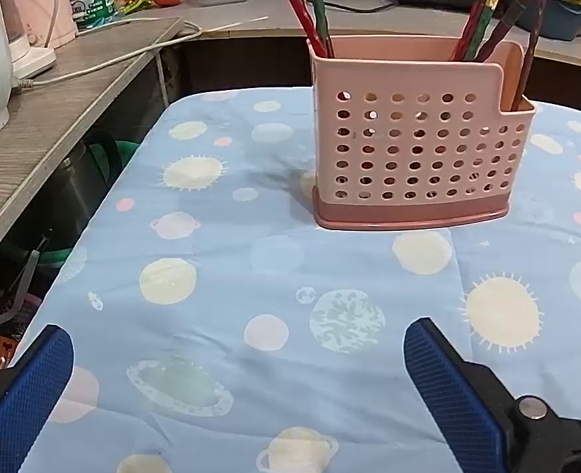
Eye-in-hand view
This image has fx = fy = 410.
How far back from point <153, 295> is point <559, 193> along the optical axis?
(1) 2.0 in
(2) 2.8 in
(3) 5.7 in
(4) 4.0 in
2
Looking at this photo, is point <234, 165> or point <516, 395> farther from where the picture was taken?
(1) point <516, 395>
(2) point <234, 165>
2
Report the depth value at point <222, 116>.
(1) 19.6 in
(2) 182.5 in
(3) 41.3 in
(4) 86.8 in
1
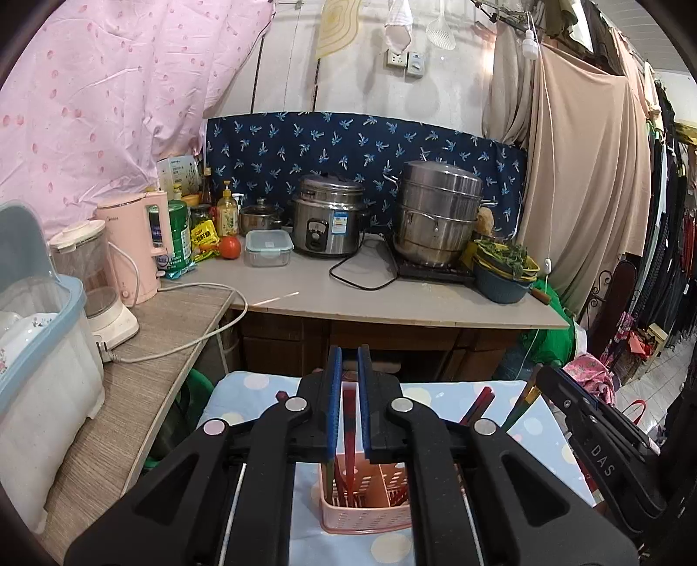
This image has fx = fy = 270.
How far back from point <189, 116> is point <309, 55> along the optical axis?
(1) 5.5 in
(2) 7.8 in
1
Report the depth value at point <306, 364>.
(1) 34.8 in
(2) 18.4 in
(3) 65.8 in
1
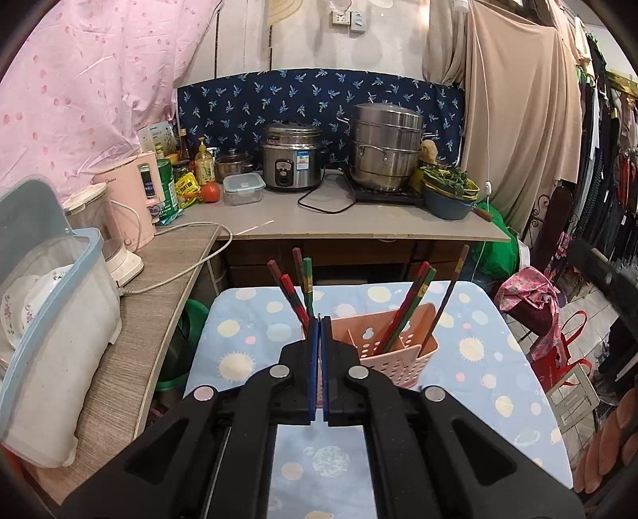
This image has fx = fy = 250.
How far back from point <328, 447> is point <214, 344> along the optical axis?
(1) 3.2 in
(2) 5.7 in
2
Report the depth value at point <440, 166>.
(1) 58.6 in
(2) 98.2 in
(3) 34.9 in
(4) 20.8 in
3
